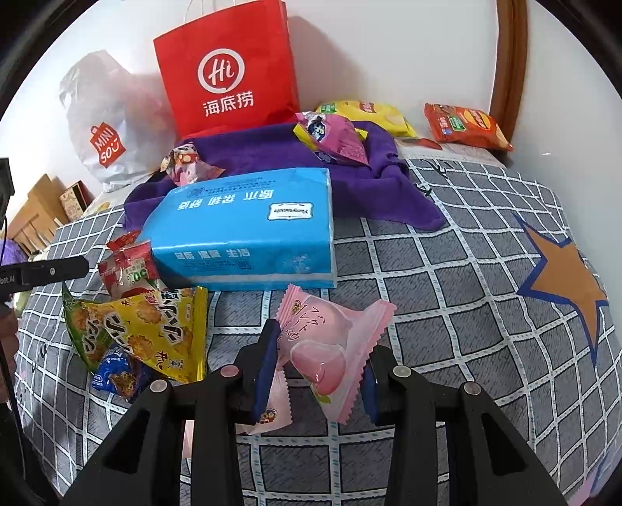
| depth reading for the point at (308,434) | 10.6 centimeters |
| the pink peach snack packet located at (331,343) distance from viewpoint | 10.0 centimeters |
| the point at (458,82) or the point at (237,217) farther away | the point at (458,82) |
| the point at (268,185) distance to camera | 16.4 centimeters |
| the point at (308,280) depth (from camera) | 16.4 centimeters |
| Distance (the pink peach snack packet located at (331,343), the point at (458,82)) | 58.6 centimeters |
| sensor-to-point at (369,67) distance | 35.3 centimeters |
